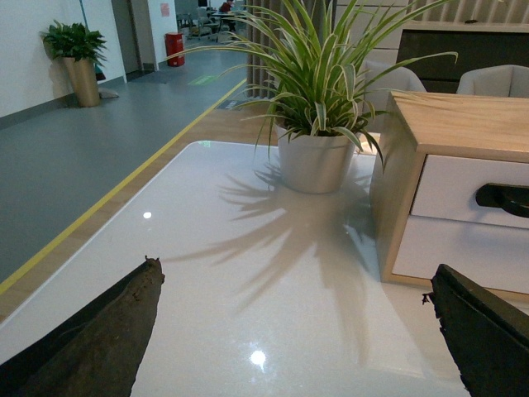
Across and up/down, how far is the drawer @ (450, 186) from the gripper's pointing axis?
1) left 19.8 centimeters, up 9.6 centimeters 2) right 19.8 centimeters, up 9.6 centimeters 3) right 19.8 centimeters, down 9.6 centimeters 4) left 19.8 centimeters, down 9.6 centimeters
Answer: 3)
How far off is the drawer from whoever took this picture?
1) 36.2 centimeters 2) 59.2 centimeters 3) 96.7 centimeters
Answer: 1)
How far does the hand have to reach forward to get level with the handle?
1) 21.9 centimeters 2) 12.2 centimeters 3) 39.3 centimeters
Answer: 1)
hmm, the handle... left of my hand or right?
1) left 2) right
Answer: 2)
